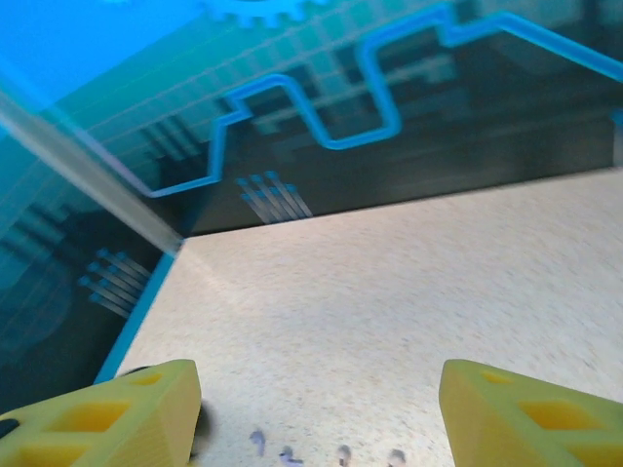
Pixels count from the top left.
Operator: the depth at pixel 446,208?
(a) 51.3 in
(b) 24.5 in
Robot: b
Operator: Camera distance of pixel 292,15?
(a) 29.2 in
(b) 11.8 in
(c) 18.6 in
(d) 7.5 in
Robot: c
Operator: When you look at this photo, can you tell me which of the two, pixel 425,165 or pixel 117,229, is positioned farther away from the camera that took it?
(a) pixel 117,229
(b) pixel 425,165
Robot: a
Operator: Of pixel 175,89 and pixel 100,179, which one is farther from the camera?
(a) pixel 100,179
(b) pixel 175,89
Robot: a
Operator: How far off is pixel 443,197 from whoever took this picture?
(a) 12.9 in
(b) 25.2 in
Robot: b
